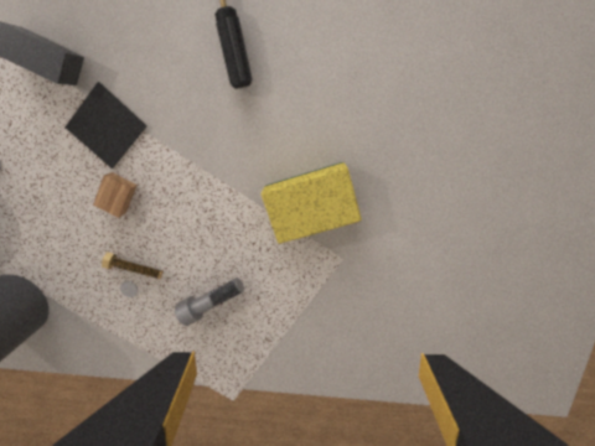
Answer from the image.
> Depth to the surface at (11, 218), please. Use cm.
Around 42.8 cm
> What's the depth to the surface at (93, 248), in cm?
Around 43.8 cm
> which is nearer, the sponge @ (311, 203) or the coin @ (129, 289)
The sponge
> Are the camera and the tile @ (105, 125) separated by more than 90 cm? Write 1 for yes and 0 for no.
0
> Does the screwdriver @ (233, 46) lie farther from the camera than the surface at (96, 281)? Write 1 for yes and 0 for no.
0
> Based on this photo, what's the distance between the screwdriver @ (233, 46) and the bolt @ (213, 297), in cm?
Around 27.0 cm
